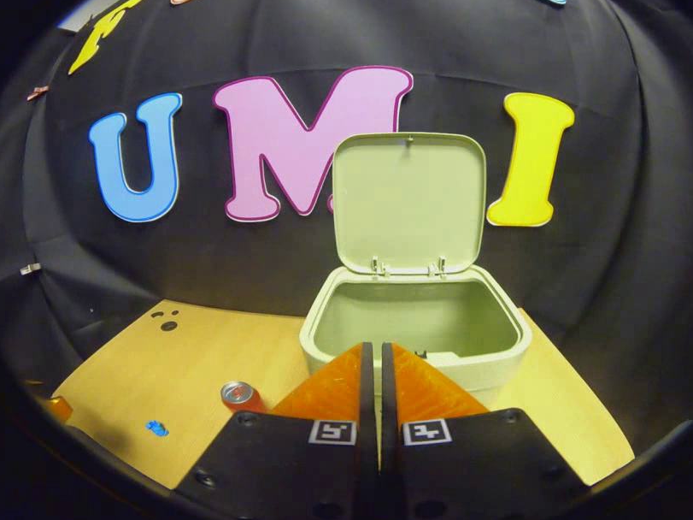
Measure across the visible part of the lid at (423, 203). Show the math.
Actual size ~ 17.9 cm
Opposite edges: (333, 203), (484, 203)
Size in pixels = 484 - 333 = 151 px
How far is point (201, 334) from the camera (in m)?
0.562
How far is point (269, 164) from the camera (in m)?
0.437
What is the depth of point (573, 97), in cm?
36.4
